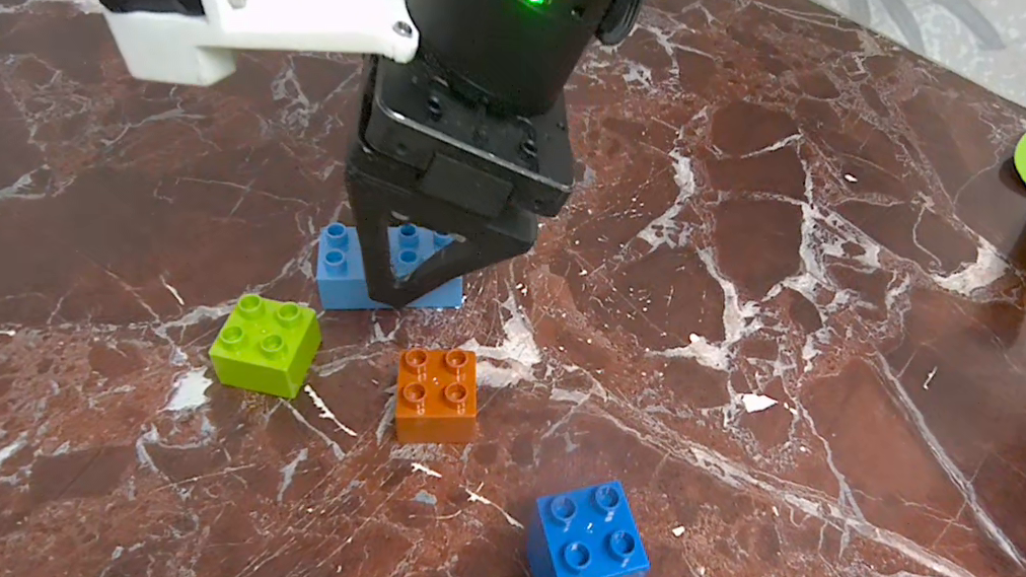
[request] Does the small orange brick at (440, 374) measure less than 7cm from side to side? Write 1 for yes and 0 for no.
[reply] 1
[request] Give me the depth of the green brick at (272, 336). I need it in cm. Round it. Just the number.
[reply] 27
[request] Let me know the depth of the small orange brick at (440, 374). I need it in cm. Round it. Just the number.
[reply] 28
